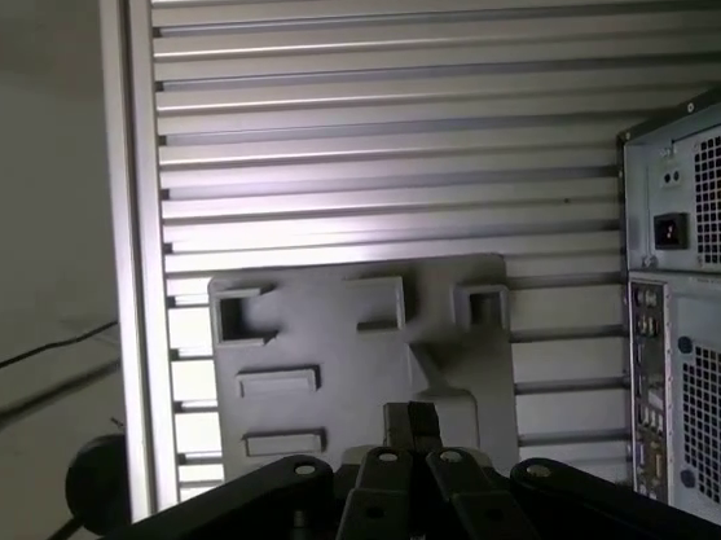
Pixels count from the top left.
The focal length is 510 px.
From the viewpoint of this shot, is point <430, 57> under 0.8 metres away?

yes

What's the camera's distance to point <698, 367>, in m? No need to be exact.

It's about 0.29 metres away.

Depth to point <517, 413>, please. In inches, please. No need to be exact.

Roughly 15 inches from the viewpoint.

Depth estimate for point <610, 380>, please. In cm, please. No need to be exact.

Point <610, 380> sits about 38 centimetres away.

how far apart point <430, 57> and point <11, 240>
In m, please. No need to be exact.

Roughly 1.18 metres in a straight line.

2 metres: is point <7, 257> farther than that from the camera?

no

